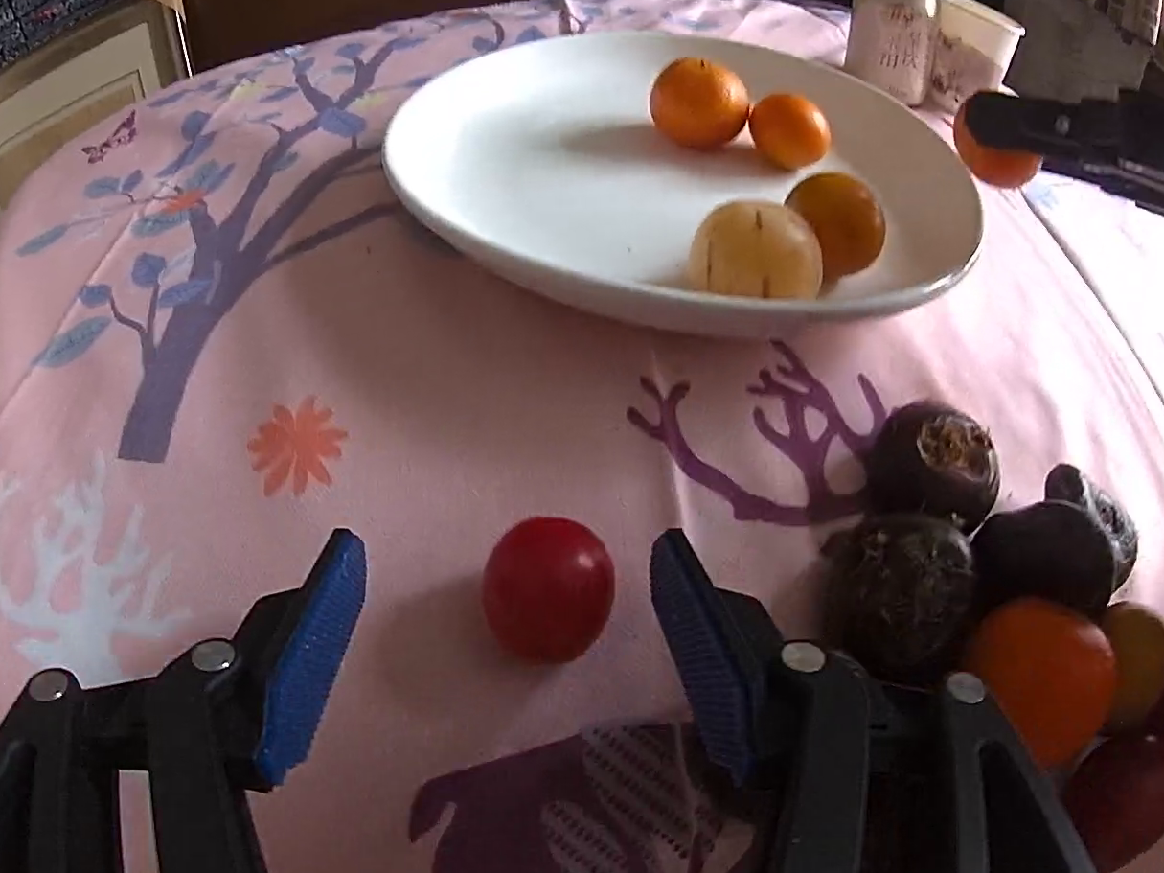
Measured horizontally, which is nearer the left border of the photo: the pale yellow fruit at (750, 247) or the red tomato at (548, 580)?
the red tomato

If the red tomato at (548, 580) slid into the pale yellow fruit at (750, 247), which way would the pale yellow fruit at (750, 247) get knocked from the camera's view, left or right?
right

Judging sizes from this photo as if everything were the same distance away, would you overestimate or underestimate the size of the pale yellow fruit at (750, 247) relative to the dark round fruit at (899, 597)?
underestimate

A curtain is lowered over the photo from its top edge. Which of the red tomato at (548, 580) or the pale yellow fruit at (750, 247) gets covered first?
the pale yellow fruit

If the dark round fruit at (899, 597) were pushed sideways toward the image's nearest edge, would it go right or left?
right

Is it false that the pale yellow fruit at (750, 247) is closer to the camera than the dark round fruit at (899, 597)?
yes

